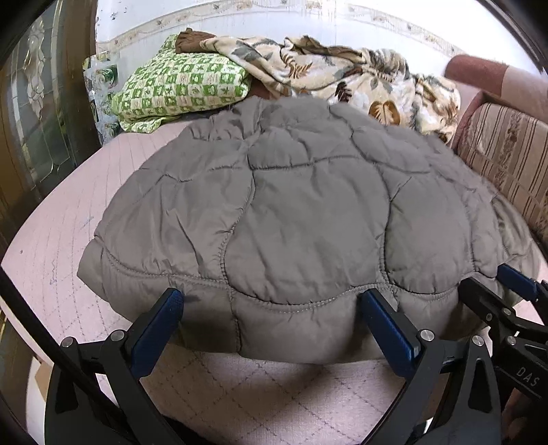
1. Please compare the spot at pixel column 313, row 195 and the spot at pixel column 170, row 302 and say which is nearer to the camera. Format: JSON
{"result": "spot at pixel column 170, row 302"}
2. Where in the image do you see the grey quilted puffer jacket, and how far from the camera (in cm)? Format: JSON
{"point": [301, 212], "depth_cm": 12.1}
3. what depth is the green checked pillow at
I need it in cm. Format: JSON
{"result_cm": 49.4}
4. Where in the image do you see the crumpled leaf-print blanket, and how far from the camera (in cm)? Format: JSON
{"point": [342, 75], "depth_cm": 52.4}
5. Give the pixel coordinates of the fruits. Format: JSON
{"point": null}
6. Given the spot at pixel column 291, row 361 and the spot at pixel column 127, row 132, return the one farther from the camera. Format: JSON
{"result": "spot at pixel column 127, row 132"}
